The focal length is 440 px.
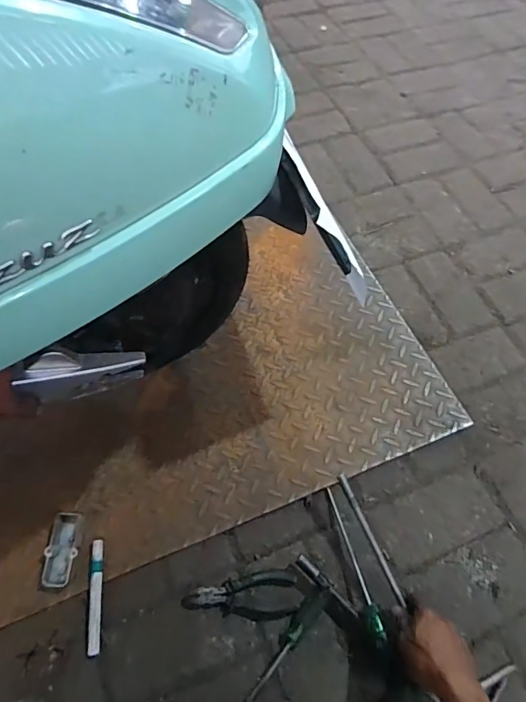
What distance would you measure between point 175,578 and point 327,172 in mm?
944

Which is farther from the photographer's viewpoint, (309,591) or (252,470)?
(252,470)

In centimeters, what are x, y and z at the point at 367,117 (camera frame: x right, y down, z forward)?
(28.7, -64.4, 120.9)

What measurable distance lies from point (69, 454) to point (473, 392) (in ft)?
2.44

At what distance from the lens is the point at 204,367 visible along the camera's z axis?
0.81 metres

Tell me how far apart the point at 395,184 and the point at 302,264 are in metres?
0.35

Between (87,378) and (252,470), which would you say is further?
(252,470)

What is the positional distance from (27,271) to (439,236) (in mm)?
929

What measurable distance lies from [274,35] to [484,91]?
0.66 m

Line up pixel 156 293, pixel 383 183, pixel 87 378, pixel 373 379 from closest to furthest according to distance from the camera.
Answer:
pixel 87 378 < pixel 156 293 < pixel 373 379 < pixel 383 183

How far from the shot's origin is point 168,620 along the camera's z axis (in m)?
0.62

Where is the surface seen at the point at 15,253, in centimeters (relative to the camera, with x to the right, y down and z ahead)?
(-15.2, -6.0, 26.9)

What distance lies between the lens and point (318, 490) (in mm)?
707

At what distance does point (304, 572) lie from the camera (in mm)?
638

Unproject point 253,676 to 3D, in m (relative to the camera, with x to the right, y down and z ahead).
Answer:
(-0.013, 0.438, 0.589)

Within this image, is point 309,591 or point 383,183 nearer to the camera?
point 309,591

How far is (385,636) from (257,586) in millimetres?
182

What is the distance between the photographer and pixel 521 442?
76.7 cm

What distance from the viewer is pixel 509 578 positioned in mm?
656

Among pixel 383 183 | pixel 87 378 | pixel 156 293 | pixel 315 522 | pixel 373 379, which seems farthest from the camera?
pixel 383 183

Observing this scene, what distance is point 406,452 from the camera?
74.5 centimetres

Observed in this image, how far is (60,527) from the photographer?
26.09 inches

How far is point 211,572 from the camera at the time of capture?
64.9cm
